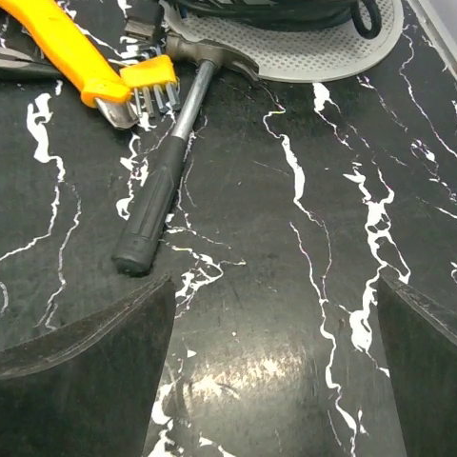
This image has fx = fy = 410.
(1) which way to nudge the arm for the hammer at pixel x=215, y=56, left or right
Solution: left
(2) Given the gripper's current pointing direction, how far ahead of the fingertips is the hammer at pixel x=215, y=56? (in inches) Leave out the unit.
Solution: 7.0
